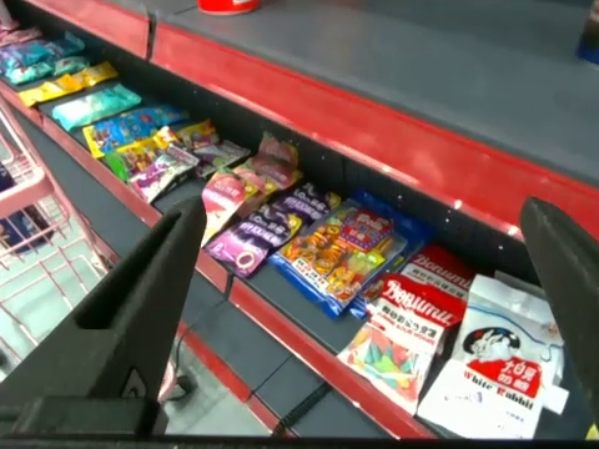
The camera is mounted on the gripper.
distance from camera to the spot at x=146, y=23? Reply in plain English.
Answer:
From the viewpoint of this photo, the spot at x=146, y=23 is 17.2 inches away.
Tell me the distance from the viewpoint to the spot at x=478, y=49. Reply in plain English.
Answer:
The spot at x=478, y=49 sits 13.6 inches from the camera.
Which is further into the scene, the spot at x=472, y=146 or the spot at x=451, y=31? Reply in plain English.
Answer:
In terms of distance to the camera, between the spot at x=472, y=146 and the spot at x=451, y=31 the larger belongs to the spot at x=451, y=31.
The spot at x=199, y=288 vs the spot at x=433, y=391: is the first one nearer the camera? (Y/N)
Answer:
N
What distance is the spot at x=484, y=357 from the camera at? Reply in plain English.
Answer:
The spot at x=484, y=357 has a depth from the camera of 20.6 inches.
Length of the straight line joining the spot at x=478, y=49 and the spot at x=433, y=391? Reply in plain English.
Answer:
The direct distance between the spot at x=478, y=49 and the spot at x=433, y=391 works out to 16.2 inches.
